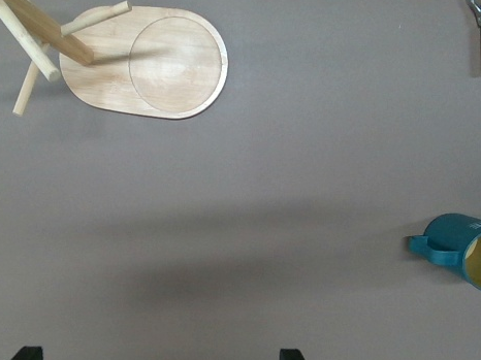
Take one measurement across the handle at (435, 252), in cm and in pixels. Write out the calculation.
Actual span ≈ 6.7 cm
Edges: (409, 239), (457, 263)
Apparent span = √((457 - 409)² + (263 - 239)²) = 54 px
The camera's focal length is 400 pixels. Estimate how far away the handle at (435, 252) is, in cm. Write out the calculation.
Distance from the camera = focal length · actual span / apparent span = 400 · 6.7 / 54 = 49.6 cm
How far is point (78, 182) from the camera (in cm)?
55.3
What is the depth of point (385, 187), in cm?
54.0
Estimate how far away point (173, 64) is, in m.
0.516
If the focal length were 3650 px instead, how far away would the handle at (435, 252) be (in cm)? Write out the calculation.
Distance from the camera = focal length · actual span / apparent span = 3650 · 6.7 / 54 = 452.9 cm
